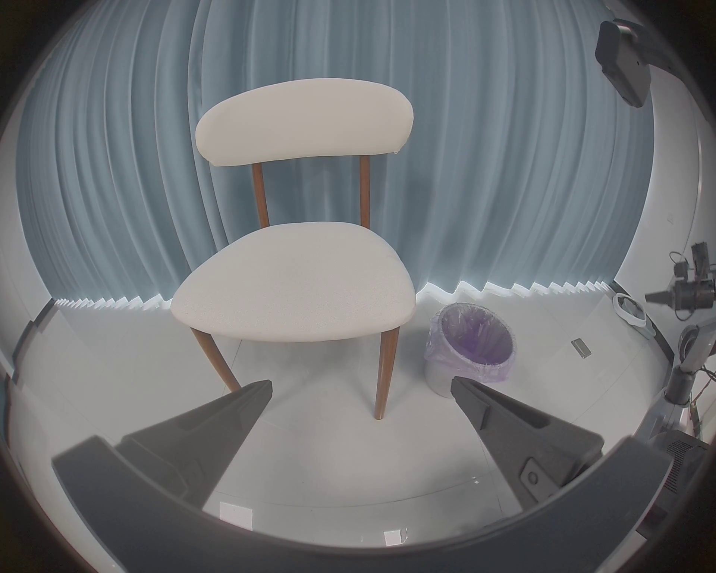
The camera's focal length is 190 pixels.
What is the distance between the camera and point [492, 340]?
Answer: 47.2 centimetres
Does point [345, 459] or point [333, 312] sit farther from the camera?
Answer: point [345, 459]
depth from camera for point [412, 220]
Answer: 72.8 centimetres
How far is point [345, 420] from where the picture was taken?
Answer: 49.9 centimetres
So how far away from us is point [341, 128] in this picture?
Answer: 37.0 centimetres
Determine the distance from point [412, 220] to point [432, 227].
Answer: 8.5 centimetres
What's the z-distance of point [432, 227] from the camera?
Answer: 69.1 centimetres
